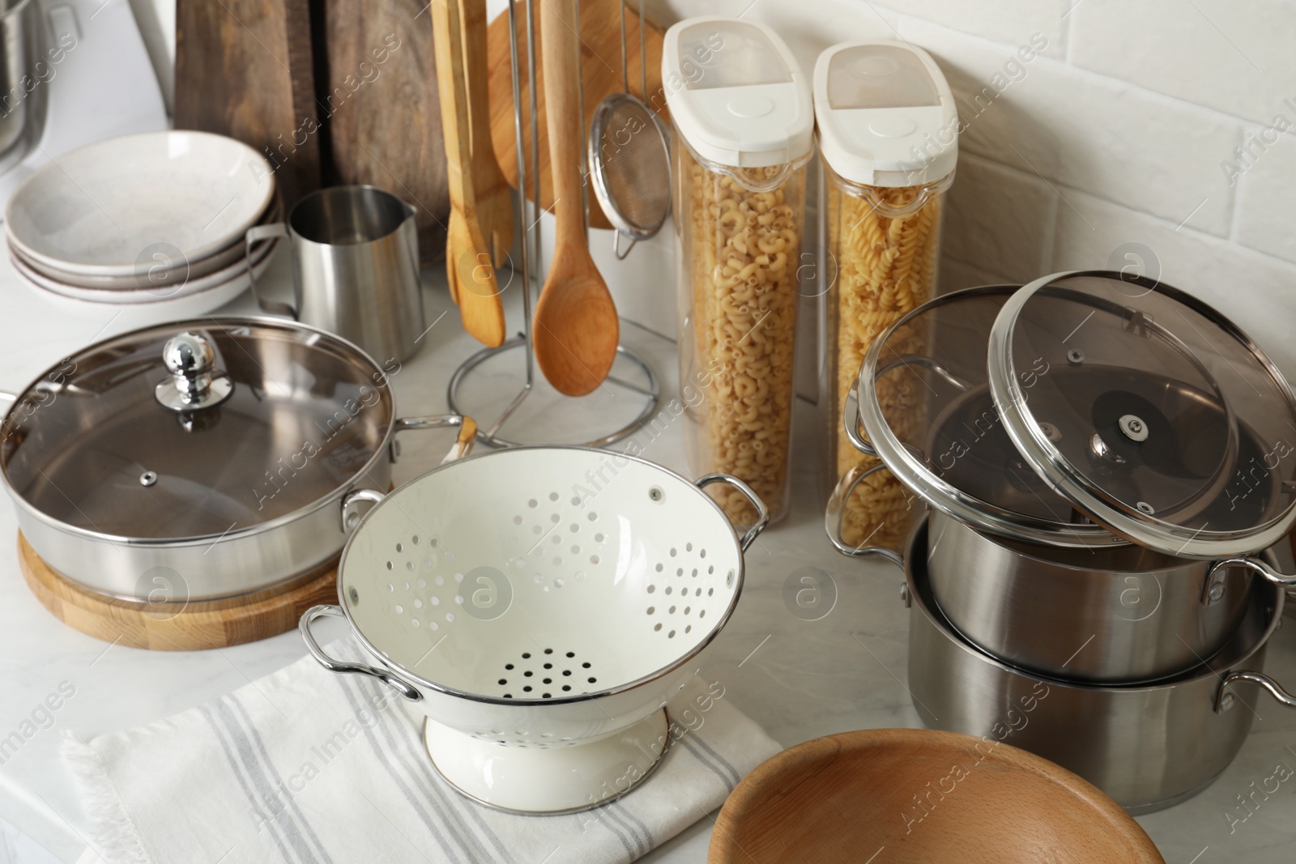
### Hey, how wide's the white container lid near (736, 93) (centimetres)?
About 8.4 cm

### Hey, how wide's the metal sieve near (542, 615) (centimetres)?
About 21.9 cm

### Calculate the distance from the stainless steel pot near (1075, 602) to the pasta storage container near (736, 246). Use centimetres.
About 31.8 cm

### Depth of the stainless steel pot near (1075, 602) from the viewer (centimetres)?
About 97.4 cm

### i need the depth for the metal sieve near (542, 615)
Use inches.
About 44.7 in

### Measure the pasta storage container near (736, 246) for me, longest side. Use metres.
About 0.310 m

